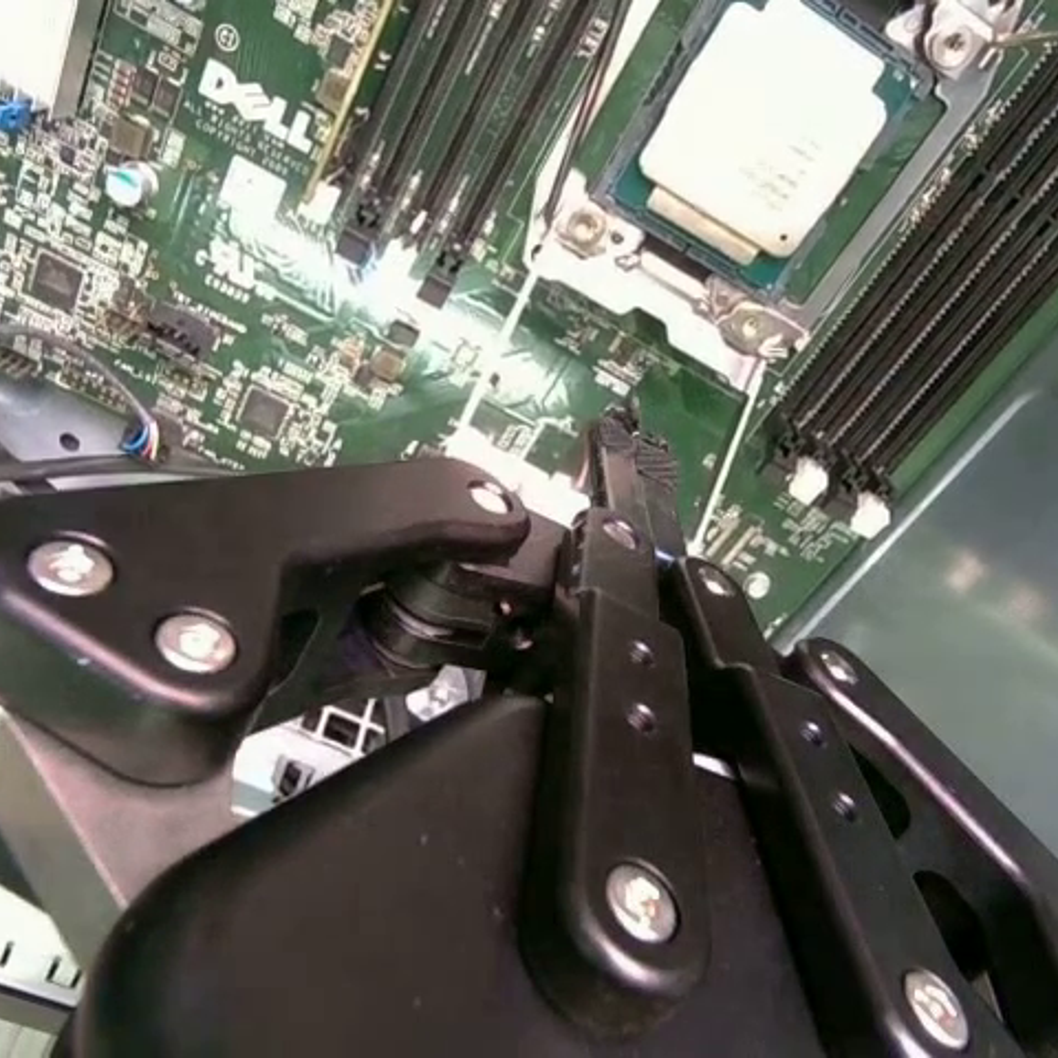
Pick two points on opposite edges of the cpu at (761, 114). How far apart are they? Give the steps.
Physical size ~ 4.2 cm
Edge pixels: (689, 68), (852, 172)
Apparent size = sqrt((852 - 689)**2 + (172 - 68)**2) = 193 px
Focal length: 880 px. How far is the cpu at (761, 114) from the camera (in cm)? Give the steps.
Distance from the camera = focal length * physical size / apparent size = 880 * 4.2 / 193 = 19.2 cm
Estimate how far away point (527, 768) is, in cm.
8.0
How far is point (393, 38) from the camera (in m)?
0.185
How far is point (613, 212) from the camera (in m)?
0.200
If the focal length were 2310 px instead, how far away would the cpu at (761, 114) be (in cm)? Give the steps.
Distance from the camera = focal length * physical size / apparent size = 2310 * 4.2 / 193 = 50.3 cm
